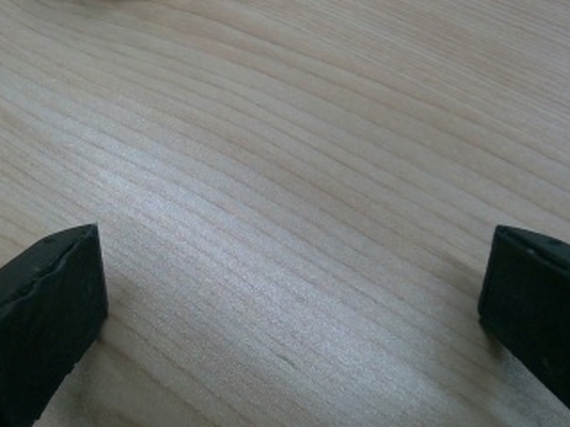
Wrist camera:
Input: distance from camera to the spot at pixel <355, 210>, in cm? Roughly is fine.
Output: 11 centimetres, roughly.
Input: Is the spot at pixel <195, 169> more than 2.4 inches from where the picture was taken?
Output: Yes
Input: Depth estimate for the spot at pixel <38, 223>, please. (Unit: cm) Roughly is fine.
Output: About 10 centimetres from the camera.
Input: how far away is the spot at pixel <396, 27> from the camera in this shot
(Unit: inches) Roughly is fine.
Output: About 6 inches.
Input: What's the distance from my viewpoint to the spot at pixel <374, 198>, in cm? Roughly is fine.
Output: Approximately 11 centimetres.
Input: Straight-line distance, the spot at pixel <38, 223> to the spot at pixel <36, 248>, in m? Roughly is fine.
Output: About 0.04 metres.
